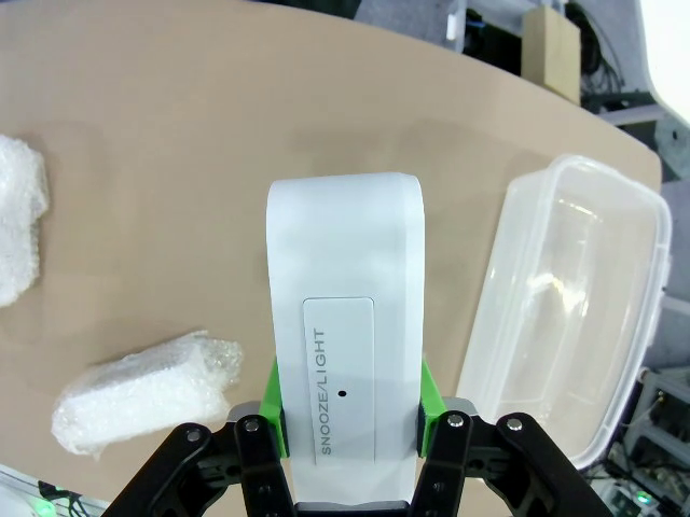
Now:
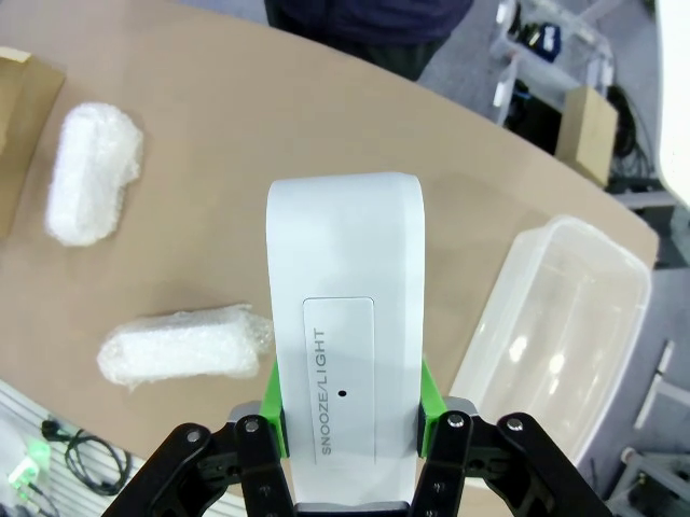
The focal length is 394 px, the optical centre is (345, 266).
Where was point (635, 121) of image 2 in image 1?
[598, 36]
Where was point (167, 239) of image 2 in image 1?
[96, 272]
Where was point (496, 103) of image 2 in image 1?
[450, 37]
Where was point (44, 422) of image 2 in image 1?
[39, 482]
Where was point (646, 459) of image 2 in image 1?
[661, 376]
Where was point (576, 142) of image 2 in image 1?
[542, 66]
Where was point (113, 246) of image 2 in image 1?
[43, 292]
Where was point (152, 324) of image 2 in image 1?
[101, 377]
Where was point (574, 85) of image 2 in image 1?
[529, 7]
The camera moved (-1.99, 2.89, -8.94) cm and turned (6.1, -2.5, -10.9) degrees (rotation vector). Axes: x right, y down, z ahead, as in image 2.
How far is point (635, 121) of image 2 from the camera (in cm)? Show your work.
Match in image 1: (598, 36)
Lens distortion: too large to triangulate
Depth by eye ≈ 148.3 cm
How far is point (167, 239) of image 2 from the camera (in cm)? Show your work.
Match in image 1: (96, 272)
Lens distortion: too large to triangulate
Depth by eye ≈ 43.5 cm
